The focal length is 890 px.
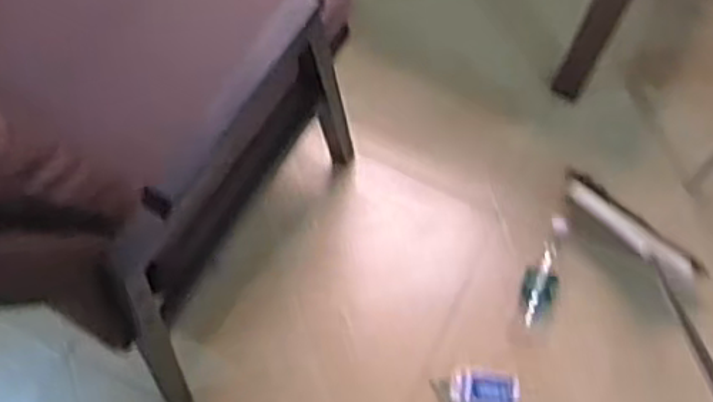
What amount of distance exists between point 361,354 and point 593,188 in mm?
549

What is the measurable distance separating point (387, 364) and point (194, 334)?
1.196 ft

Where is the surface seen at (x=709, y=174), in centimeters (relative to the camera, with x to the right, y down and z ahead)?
(72.9, -5.4, 183.0)

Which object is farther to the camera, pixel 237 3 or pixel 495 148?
pixel 495 148

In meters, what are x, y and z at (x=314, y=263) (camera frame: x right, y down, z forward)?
(-0.080, 0.120, 1.719)

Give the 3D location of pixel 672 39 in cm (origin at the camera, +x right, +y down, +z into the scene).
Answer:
(67.8, -34.7, 190.7)

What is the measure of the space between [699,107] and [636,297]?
47.5 cm

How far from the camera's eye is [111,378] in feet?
5.214

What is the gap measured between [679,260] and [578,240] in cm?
20.1

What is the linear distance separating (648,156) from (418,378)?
2.236ft

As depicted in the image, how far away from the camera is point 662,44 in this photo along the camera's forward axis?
192.3 centimetres

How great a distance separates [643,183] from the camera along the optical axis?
6.078 ft

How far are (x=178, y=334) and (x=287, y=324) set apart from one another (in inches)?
8.04

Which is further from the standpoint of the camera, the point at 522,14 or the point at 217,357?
the point at 522,14

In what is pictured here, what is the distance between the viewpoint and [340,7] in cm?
134.8

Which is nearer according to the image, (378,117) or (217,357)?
(217,357)

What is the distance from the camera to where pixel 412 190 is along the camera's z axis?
1.760 m

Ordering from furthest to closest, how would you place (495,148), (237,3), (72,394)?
(495,148)
(72,394)
(237,3)

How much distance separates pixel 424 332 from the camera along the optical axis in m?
1.704

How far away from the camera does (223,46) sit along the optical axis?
1.298m

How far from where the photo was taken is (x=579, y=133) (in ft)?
6.126

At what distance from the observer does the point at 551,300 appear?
66.62 inches

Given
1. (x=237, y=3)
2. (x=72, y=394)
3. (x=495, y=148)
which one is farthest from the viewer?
(x=495, y=148)
